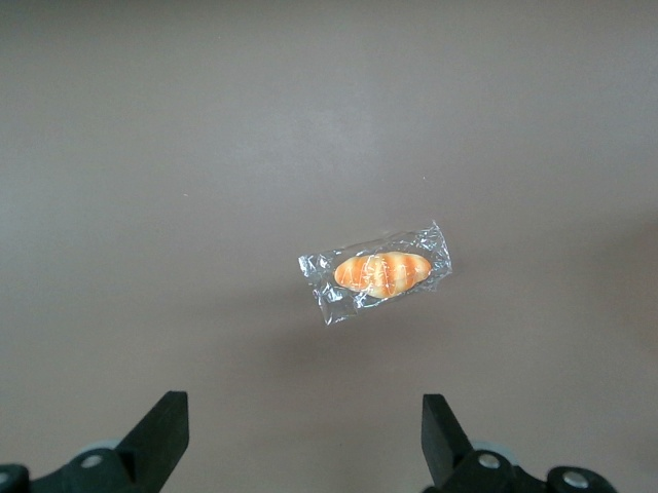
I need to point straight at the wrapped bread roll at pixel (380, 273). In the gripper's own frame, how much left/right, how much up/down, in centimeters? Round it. 8 cm to the right, then 4 cm down
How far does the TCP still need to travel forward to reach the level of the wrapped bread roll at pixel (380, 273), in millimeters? 381 mm
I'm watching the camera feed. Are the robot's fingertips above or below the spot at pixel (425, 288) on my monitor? below
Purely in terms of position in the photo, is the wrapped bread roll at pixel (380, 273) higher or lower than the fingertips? higher
